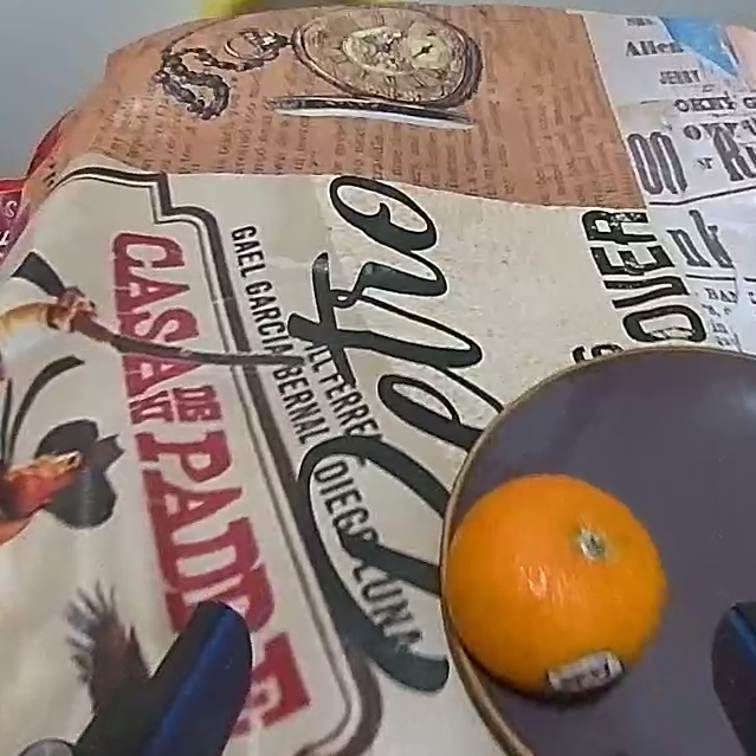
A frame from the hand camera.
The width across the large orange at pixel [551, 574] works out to 6.1 centimeters.
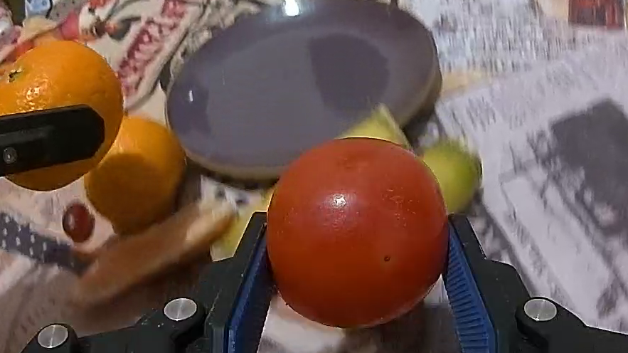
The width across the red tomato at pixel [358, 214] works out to 4.3 centimeters.
